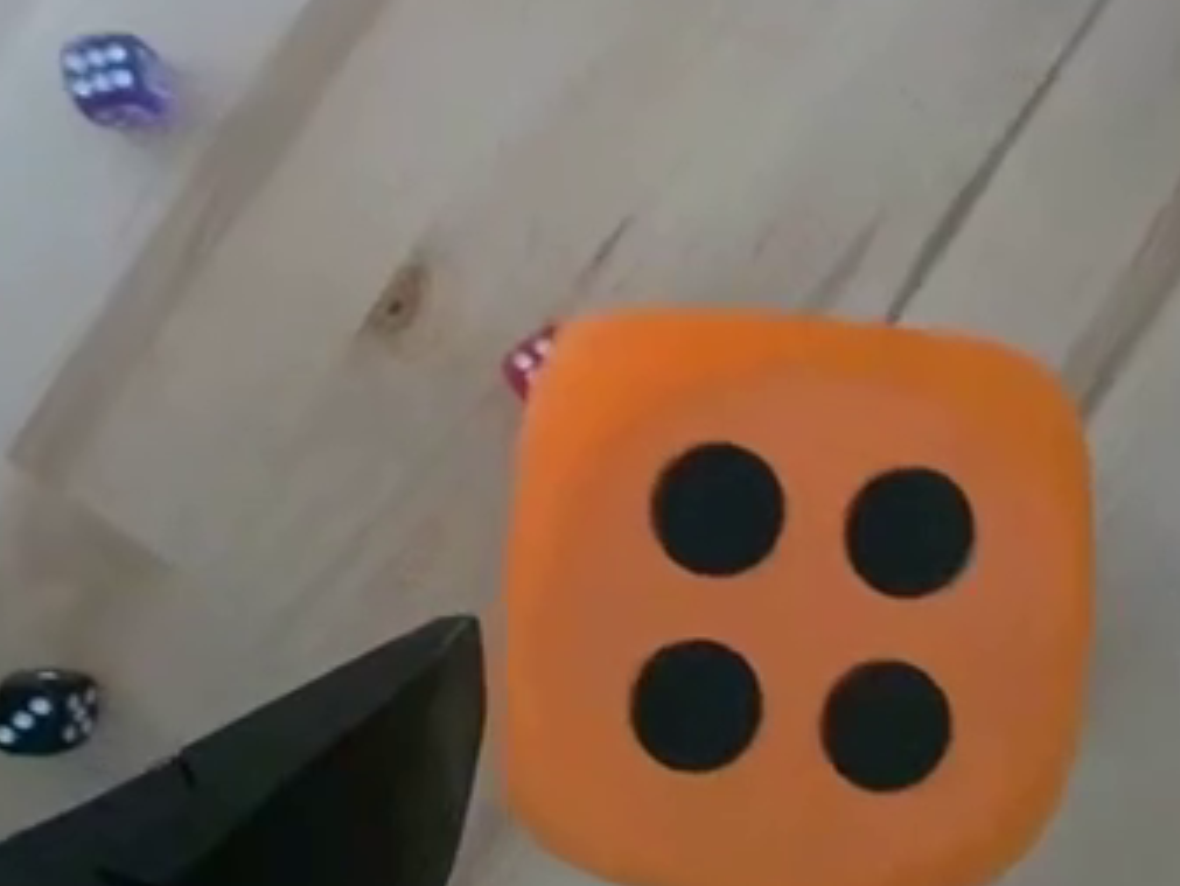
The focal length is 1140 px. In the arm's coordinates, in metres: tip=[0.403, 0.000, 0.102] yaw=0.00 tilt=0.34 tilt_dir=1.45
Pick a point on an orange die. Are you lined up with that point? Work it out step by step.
Orange die: at (796, 551)
Where the gripper would land: (809, 604)
Gap right in the image ≈ -0.002 m
Gap up in the image ≈ 0.007 m
Image right, in the arm's axes = (cos(yaw), sin(yaw)) = (cos(0.00), sin(0.00)) = (1.000, 0.000)
Image up, in the arm's axes = (-sin(yaw), cos(yaw)) = (0.000, 1.000)
Move = gap right × image right + gap up × image up = -0.002 × (1.000, 0.000) + 0.007 × (0.000, 1.000) = (-0.002, 0.007) m
New position = tip + move = (0.403, 0.000) + (-0.002, 0.007) = (0.401, 0.007) m
Distance to move = √((-0.002)² + 0.007²) = 0.007 m
Lined up (within 0.02 m)? 0.007 < 0.02, so yes
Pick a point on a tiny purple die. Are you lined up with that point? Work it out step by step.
Tiny purple die: at (113, 68)
Where the gripper would land: (809, 604)
Gap right in the image ≈ -0.121 m
Gap up in the image ≈ 0.090 m
Image right, in the arm's axes = (cos(yaw), sin(yaw)) = (cos(0.00), sin(0.00)) = (1.000, 0.000)
Image up, in the arm's axes = (-sin(yaw), cos(yaw)) = (0.000, 1.000)
Move = gap right × image right + gap up × image up = -0.121 × (1.000, 0.000) + 0.090 × (0.000, 1.000) = (-0.121, 0.090) m
New position = tip + move = (0.403, 0.000) + (-0.121, 0.090) = (0.282, 0.090) m
Distance to move = √((-0.121)² + 0.090²) = 0.151 m
Lined up (within 0.02 m)? 0.151 ≥ 0.02, so no
